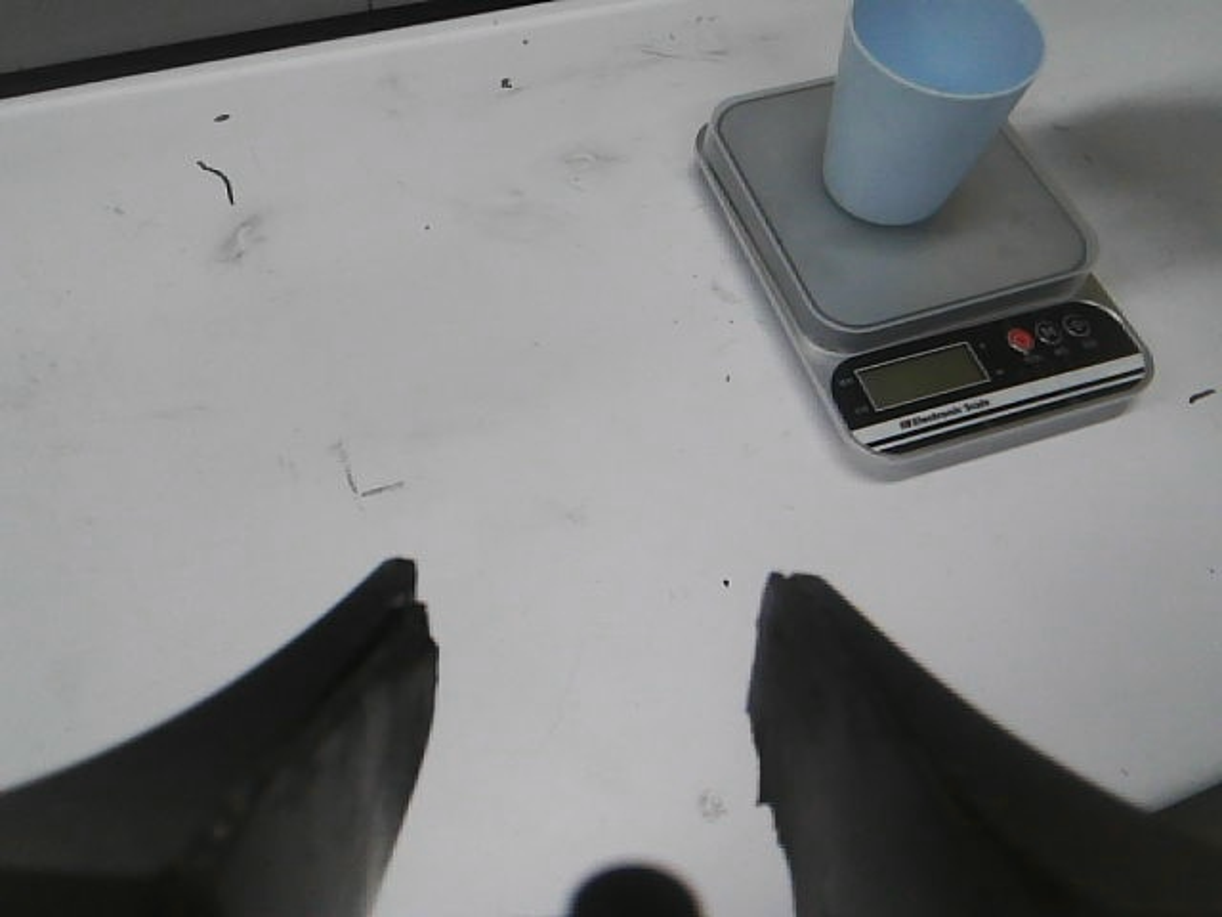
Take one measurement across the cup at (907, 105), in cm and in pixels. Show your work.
Real size ≈ 6.7 cm
Edges: (833, 95), (1004, 120)
Size in the image = √((1004 - 833)² + (120 - 95)²) = 173 px
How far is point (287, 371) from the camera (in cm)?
40.7
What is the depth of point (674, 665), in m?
0.35
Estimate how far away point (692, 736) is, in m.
0.34
